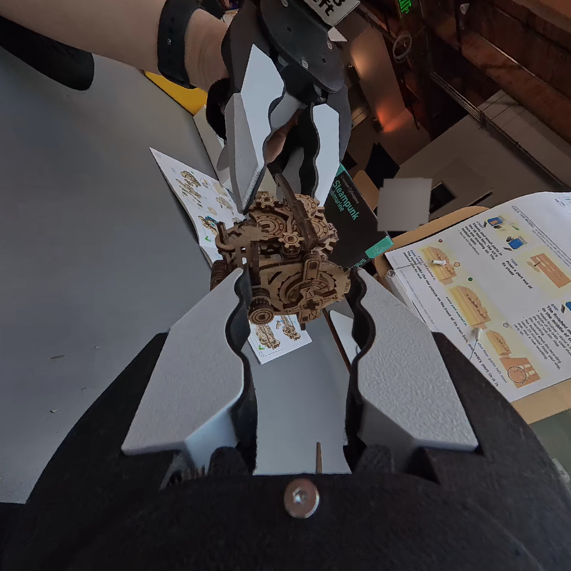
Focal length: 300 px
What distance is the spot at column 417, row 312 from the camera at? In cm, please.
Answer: Roughly 44.3 centimeters from the viewpoint.
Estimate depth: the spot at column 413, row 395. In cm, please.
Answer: Looks like 7.0 centimeters.
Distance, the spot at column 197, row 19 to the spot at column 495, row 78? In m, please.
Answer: Around 5.643 meters.
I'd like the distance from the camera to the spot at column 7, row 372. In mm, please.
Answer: The spot at column 7, row 372 sits about 154 millimeters away.
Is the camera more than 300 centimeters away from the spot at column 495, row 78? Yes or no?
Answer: yes
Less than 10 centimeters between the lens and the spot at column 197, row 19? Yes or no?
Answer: no
